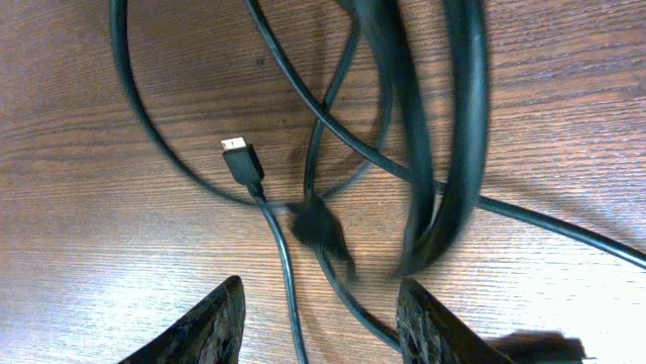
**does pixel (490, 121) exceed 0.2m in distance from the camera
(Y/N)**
N

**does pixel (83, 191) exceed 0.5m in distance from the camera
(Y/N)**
N

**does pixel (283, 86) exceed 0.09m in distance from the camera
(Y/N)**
Y

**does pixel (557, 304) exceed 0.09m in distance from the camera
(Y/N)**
Y

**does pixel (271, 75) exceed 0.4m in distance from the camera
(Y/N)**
N

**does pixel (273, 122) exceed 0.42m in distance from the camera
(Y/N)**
N

